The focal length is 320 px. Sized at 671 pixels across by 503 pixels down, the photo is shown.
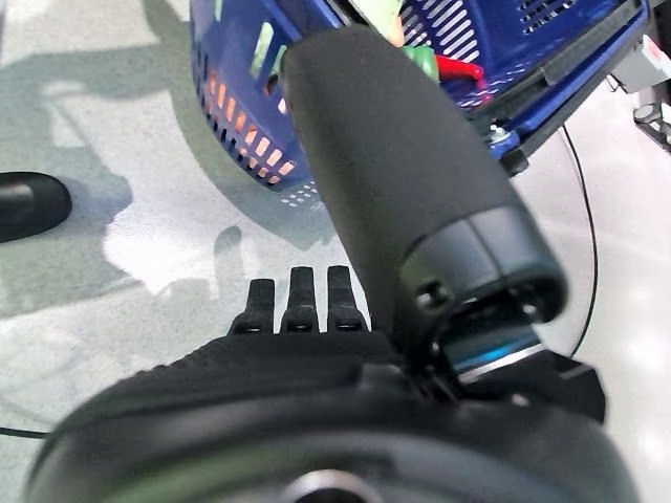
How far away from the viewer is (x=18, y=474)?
31.6 cm

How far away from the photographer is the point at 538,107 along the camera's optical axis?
203 millimetres

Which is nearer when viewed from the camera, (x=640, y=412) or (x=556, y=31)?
(x=556, y=31)

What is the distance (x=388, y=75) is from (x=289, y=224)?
404 mm

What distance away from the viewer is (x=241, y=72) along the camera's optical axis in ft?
0.735

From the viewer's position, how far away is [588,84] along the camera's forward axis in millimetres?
238

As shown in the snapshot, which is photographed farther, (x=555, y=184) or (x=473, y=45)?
(x=555, y=184)

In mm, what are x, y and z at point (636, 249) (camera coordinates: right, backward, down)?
(888, -913, 15)

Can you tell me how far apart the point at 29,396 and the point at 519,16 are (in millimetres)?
721

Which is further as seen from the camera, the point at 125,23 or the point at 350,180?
the point at 125,23

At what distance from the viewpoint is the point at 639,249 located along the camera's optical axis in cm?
91.6

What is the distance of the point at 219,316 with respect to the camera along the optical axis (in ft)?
1.376

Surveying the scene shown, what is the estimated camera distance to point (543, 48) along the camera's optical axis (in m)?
0.373

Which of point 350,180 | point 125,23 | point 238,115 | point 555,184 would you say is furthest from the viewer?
point 555,184

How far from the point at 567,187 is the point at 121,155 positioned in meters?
0.918

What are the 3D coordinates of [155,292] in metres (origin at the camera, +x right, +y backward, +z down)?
(-0.215, -0.390, 0.059)

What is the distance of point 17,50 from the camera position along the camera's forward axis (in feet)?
1.120

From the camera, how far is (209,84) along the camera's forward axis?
0.294 metres

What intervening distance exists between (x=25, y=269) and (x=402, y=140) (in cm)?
44.0

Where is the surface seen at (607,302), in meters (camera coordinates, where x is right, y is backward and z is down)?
(0.728, -0.831, 0.152)

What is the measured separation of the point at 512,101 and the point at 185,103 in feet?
1.270

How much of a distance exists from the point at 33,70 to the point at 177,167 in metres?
0.175

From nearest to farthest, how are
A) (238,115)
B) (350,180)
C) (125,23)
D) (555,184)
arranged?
1. (350,180)
2. (238,115)
3. (125,23)
4. (555,184)
